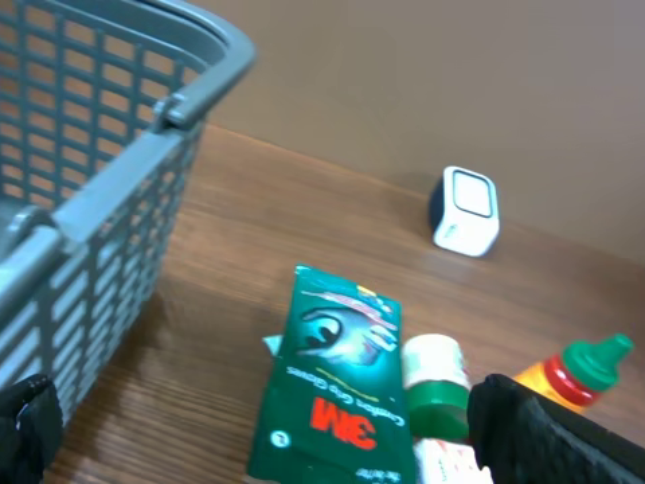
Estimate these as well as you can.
| the green lid at 590,360 depth along approach from the jaw tips (inches) | 7.9 |
| lateral gap from the gripper to the green lid at 590,360 (inches; positive means right) | 10.1 |
